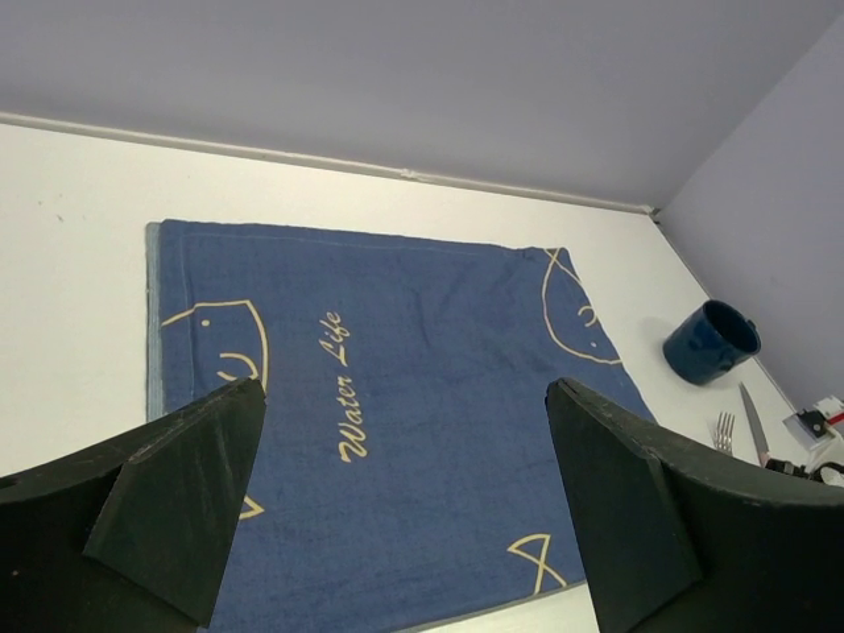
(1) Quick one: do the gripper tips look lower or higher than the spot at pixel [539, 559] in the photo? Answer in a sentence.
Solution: In the photo, the gripper tips appear higher than the spot at pixel [539, 559].
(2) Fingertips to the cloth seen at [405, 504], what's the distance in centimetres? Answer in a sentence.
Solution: The distance from the fingertips to the cloth is 31.8 centimeters.
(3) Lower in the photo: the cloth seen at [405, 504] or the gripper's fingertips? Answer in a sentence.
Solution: The cloth seen at [405, 504] is lower in the photo.
